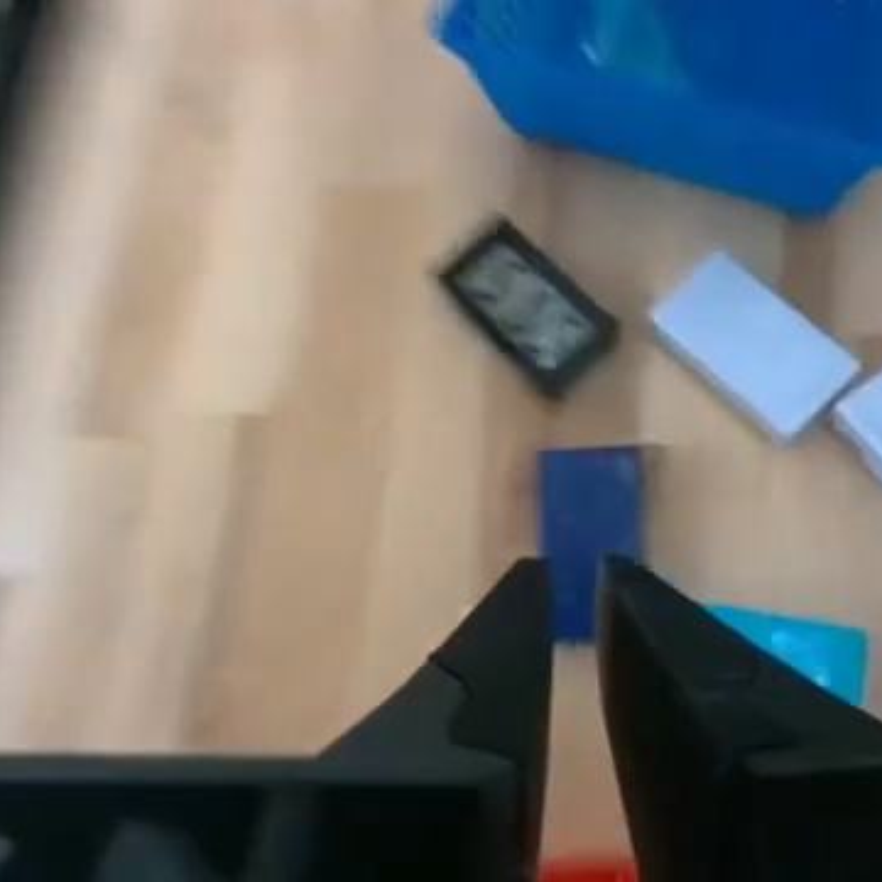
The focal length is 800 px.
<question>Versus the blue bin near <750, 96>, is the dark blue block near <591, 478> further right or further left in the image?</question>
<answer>left</answer>
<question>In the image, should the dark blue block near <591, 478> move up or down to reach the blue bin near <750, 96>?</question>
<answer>up</answer>
